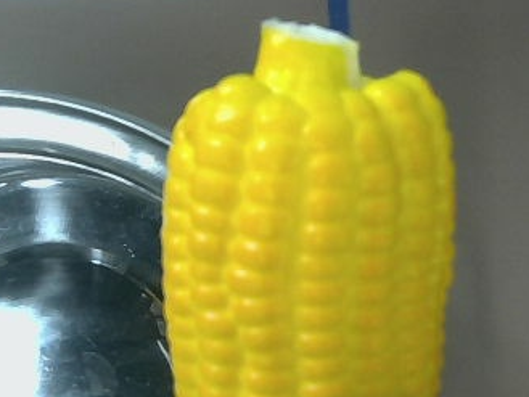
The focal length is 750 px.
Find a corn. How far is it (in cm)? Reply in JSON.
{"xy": [309, 232], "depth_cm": 11.6}
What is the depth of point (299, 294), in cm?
11.8
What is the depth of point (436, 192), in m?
0.123
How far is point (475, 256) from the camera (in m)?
0.363
